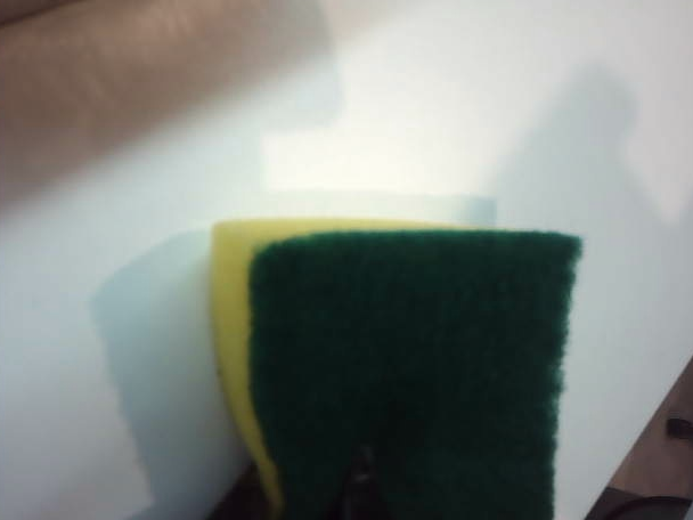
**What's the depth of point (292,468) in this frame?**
92 mm

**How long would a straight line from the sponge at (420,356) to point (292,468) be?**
32 mm

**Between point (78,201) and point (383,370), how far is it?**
61 mm

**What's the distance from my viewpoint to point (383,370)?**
100 mm

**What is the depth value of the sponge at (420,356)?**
103 mm

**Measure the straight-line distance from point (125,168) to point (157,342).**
30 mm

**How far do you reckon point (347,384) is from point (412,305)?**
20 mm

